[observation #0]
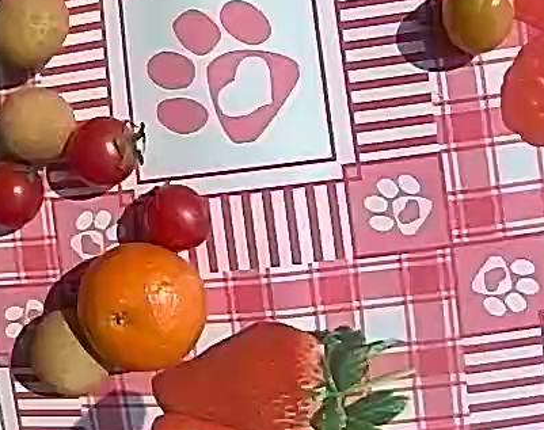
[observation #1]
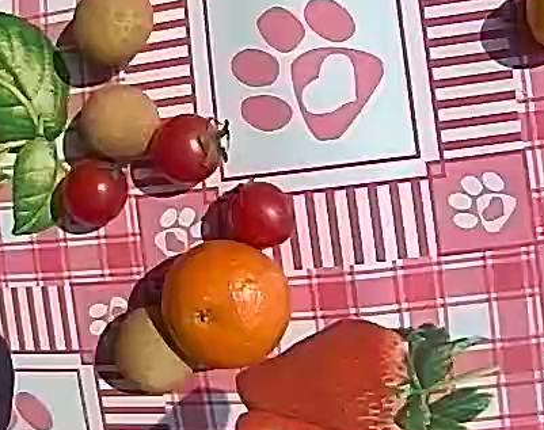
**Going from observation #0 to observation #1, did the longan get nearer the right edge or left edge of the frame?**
right edge

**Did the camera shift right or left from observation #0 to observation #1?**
left

